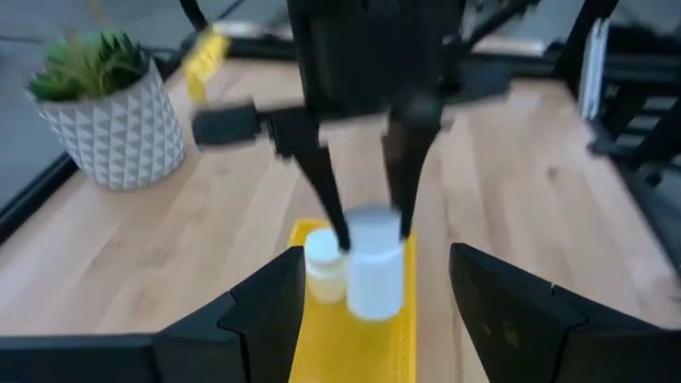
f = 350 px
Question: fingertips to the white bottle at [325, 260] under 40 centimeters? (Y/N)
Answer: Y

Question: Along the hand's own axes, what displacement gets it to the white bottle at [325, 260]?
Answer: 2.6 centimeters to the left, 9.0 centimeters down, 14.9 centimeters forward

